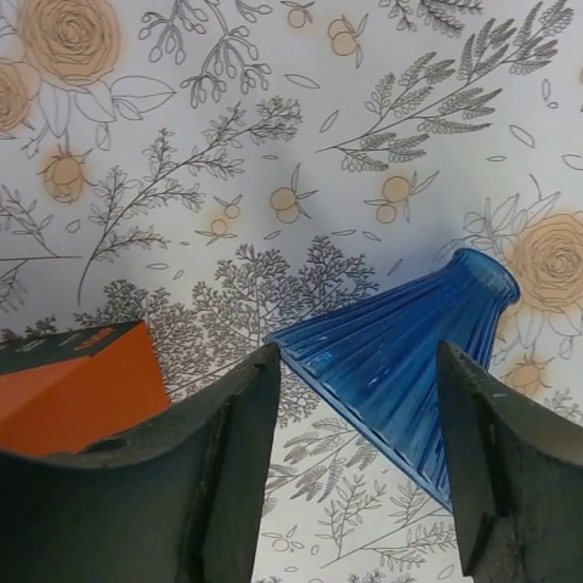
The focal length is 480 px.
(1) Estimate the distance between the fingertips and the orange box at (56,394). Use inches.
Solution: 3.8 in.
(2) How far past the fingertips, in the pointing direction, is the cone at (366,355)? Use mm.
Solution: 8 mm.
